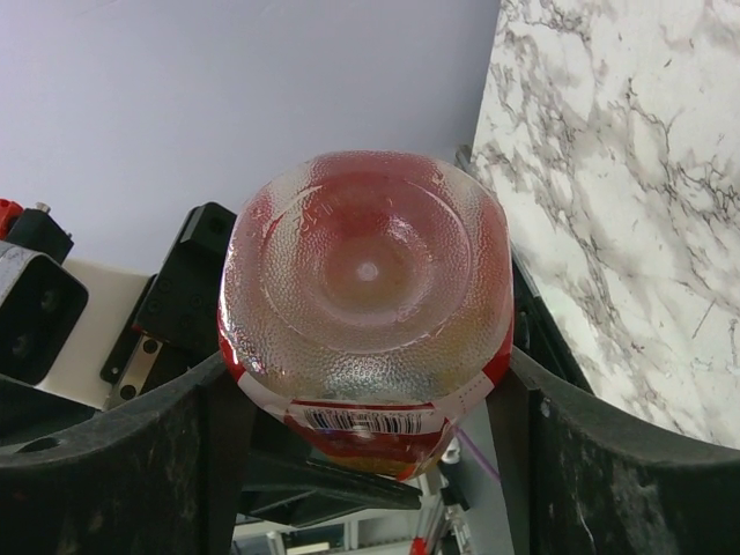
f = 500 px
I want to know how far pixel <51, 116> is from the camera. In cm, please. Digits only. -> 58.7
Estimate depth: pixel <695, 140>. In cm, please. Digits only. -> 28.1
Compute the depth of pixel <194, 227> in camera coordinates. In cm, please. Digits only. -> 21.5
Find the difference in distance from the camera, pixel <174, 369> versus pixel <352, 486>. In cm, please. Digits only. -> 3.6
